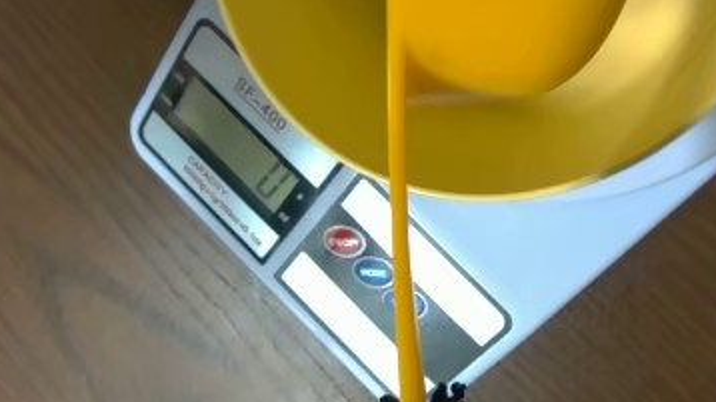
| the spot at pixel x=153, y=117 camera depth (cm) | 23.7 |
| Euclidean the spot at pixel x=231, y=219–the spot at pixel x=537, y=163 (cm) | 12.9 |
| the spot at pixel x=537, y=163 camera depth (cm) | 13.5 |
